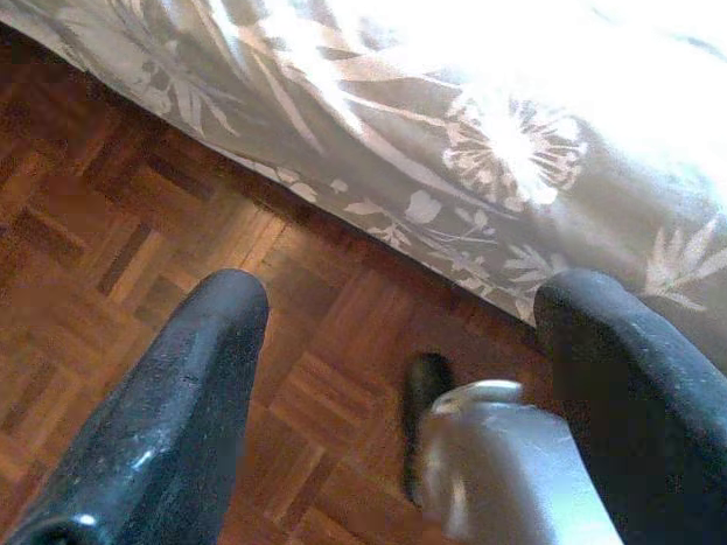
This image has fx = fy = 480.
In terms of depth, which comes first from the camera: the parquet floor @ (x=98, y=224) or pixel (x=683, y=482)? Tell me briefly.
Answer:
Between the parquet floor @ (x=98, y=224) and pixel (x=683, y=482), the one more in the foreground is pixel (x=683, y=482).
depth from camera for pixel (x=343, y=315)
Tell me briefly.
Answer:
The depth of pixel (x=343, y=315) is 675 mm.
Not the pixel distance, the real one: how far is the parquet floor @ (x=98, y=224) from pixel (x=284, y=69)? Tell me briefly.
Answer:
The direct distance between the parquet floor @ (x=98, y=224) and pixel (x=284, y=69) works out to 550 mm.
